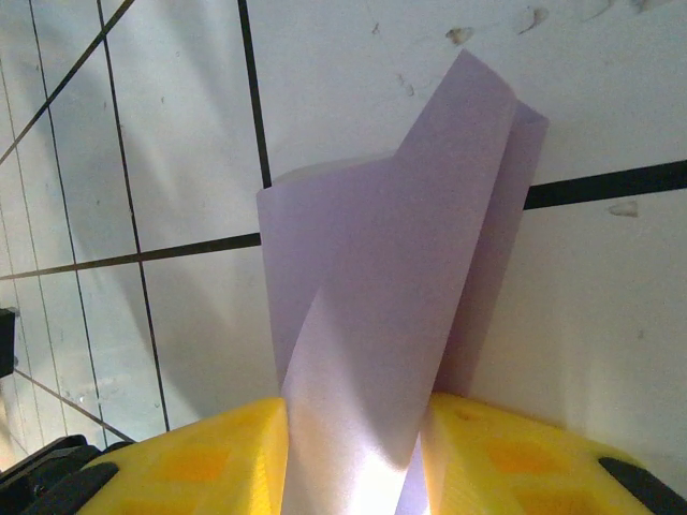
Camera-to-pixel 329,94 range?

About 0.102 m

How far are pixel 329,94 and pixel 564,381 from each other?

About 0.080 m

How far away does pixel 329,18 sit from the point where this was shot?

About 0.099 m

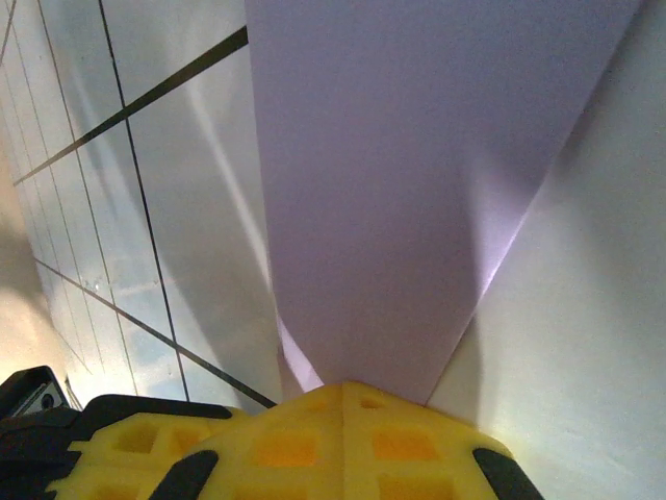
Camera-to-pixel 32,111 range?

About 0.313 m

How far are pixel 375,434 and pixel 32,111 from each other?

About 0.369 m

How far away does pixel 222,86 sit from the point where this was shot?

About 0.105 m

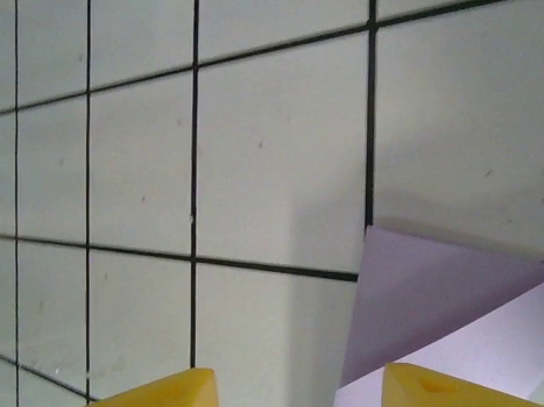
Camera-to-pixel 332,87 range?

About 0.192 m

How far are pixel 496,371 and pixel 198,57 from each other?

About 0.197 m

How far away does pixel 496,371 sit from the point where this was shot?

About 0.151 m

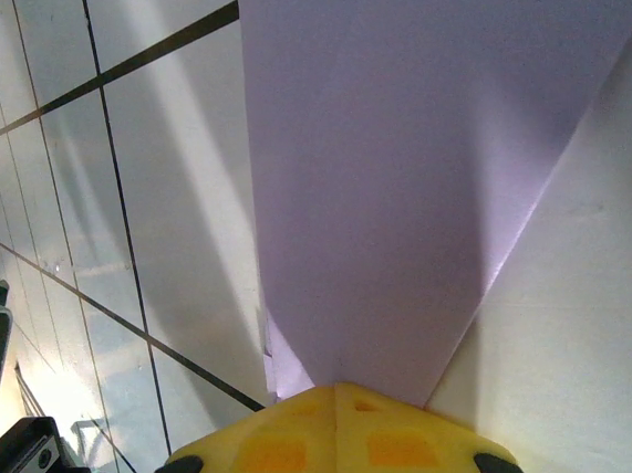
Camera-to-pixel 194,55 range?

About 0.109 m

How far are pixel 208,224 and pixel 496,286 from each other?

About 0.082 m

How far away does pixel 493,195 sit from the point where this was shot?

About 0.060 m

